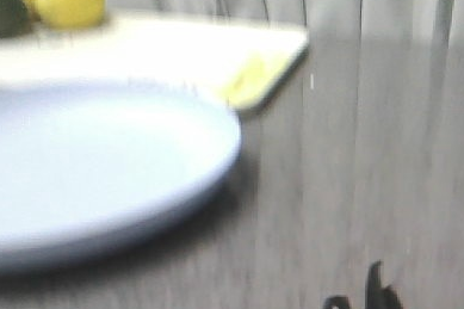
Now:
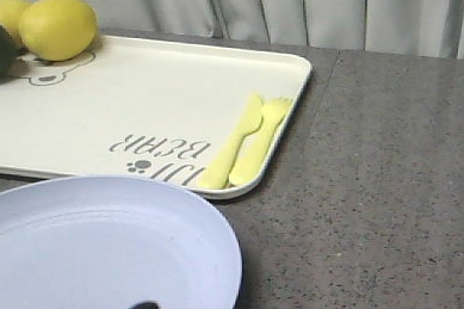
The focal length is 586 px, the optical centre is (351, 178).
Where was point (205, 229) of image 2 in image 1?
[206, 124]
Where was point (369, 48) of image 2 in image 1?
[364, 33]
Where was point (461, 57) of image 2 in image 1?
[451, 42]
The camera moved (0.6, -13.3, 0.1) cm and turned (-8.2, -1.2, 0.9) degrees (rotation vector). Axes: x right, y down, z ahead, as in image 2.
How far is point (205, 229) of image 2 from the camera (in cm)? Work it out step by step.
Same point in image 1: (206, 124)
Lens distortion: small
Corrected for the turn = (206, 124) rotated by (8.2, 1.2, -0.9) degrees = (214, 40)
Parallax in y = 40 - 229 = -189 px
Pixels from centre = 40 - 178 = -138 px
Depth = (focal length * move down - pixels from centre * move ahead) / parallax = (586 * (-13.3) - (-138) * 0.1) / (-189) = (-7793.8 - (-13.8)) / (-189) = -7780 / (-189) = 41.2 cm
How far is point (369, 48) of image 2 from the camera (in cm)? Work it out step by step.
Same point in image 1: (364, 33)
Lens distortion: small
Corrected for the turn = (364, 33) rotated by (8.2, 1.2, -0.9) degrees = (374, -60)
Parallax in y = -60 - 48 = -108 px
Pixels from centre = -60 - 178 = -238 px
Depth = (focal length * move down - pixels from centre * move ahead) / parallax = (586 * (-13.3) - (-238) * 0.1) / (-108) = (-7793.8 - (-23.8)) / (-108) = -7770 / (-108) = 71.9 cm
